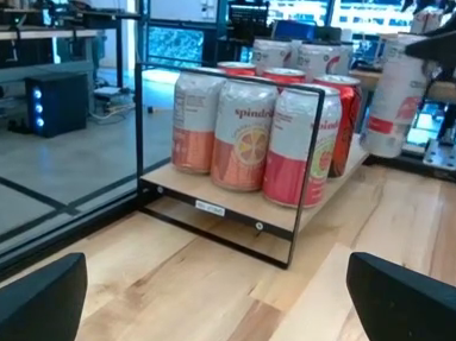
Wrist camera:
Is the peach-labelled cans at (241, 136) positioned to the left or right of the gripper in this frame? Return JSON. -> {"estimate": "right"}
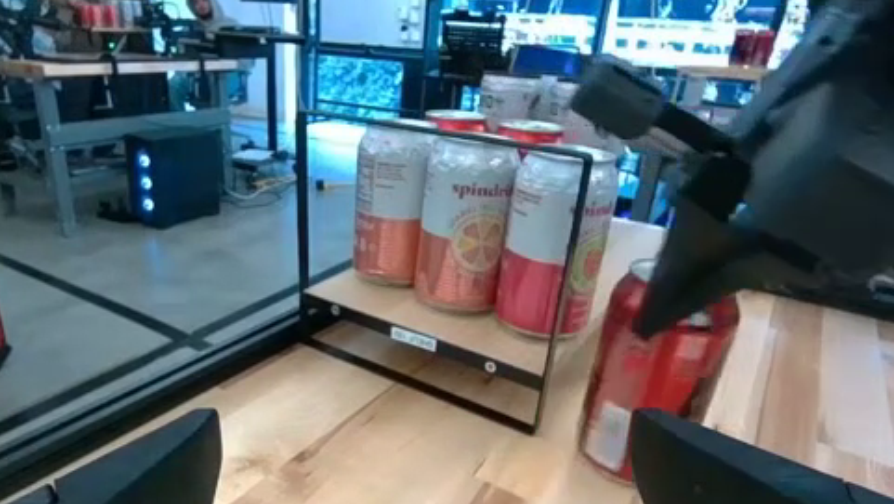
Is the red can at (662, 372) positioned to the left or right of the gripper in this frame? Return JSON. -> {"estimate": "right"}
